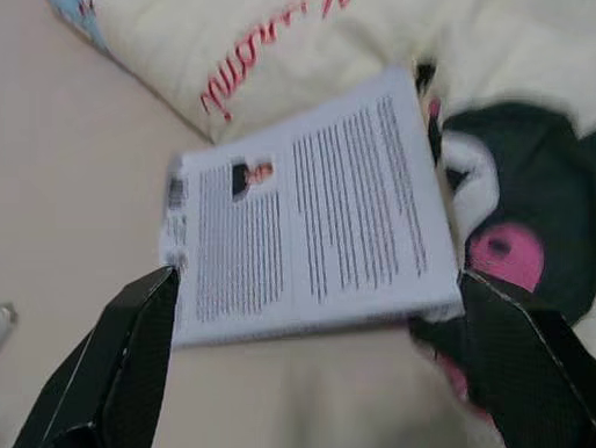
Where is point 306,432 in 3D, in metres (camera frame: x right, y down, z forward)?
(0.005, 0.122, 0.278)

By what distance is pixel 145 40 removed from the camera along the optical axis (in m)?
0.404

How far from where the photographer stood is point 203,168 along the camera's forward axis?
0.355 metres

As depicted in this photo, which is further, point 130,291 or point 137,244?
point 137,244

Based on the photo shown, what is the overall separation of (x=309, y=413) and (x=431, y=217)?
0.137 m

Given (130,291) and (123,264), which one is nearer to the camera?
(130,291)

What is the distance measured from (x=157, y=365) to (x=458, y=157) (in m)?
0.203

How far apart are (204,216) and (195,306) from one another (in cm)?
6.5

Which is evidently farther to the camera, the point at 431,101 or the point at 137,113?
the point at 137,113

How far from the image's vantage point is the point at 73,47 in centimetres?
56.3

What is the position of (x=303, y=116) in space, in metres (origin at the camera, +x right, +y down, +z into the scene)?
(0.003, -0.074, 0.326)

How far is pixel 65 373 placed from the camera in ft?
0.232

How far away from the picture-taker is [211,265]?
31.9 cm

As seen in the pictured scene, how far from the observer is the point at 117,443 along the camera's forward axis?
6.9cm

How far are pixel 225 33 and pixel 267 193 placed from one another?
132mm

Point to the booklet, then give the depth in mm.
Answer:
(310, 222), 296 mm

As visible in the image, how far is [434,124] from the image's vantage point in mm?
269

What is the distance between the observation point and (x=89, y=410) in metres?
0.064
